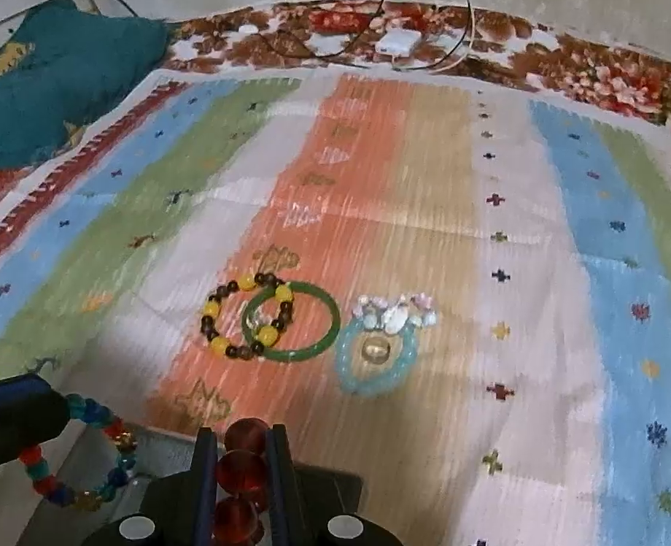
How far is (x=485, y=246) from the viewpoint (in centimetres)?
39.5

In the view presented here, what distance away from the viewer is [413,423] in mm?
267

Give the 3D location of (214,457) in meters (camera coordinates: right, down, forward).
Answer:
(-0.029, 0.045, 0.100)

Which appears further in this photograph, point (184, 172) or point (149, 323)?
point (184, 172)

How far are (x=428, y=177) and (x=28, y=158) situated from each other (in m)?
0.594

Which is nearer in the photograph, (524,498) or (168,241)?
(524,498)

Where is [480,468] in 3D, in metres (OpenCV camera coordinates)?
(0.090, 0.110, 0.238)

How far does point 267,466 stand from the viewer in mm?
99

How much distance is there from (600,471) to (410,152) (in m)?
0.404

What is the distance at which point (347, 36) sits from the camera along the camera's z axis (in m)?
0.883

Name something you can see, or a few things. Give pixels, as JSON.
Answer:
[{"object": "multicoloured bead bracelet", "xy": [89, 464]}, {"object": "red bead bracelet", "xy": [239, 515]}, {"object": "tray", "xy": [346, 484]}]

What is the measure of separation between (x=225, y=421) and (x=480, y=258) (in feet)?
0.830

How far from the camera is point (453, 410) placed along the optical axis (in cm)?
27.2

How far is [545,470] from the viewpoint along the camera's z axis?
23.4cm

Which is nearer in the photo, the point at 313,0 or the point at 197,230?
the point at 197,230

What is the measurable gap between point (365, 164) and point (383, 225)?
11.8cm

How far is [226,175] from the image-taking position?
49.9cm

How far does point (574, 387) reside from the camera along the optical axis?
0.920ft
